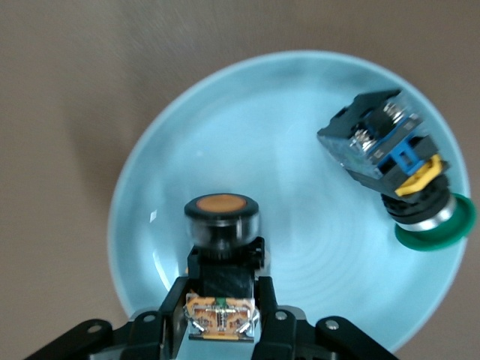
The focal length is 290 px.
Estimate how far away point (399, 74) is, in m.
0.15
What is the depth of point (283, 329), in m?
0.11
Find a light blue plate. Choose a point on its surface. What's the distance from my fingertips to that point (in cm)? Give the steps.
Where the fingertips would meet: pixel (224, 293), depth ≈ 16.4 cm
Light blue plate: pixel (238, 134), depth ≈ 14.7 cm
Ahead = object depth - fingertip depth = 14.7 - 16.4 = -1.7 cm
Right of the fingertips ≈ 0.9 cm
Down from the fingertips ≈ -8.7 cm
Total distance = √(ahead² + right² + down²) = √((-1.7)² + 0.9² + (-8.7)²) = 8.9 cm
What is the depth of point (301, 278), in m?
0.17
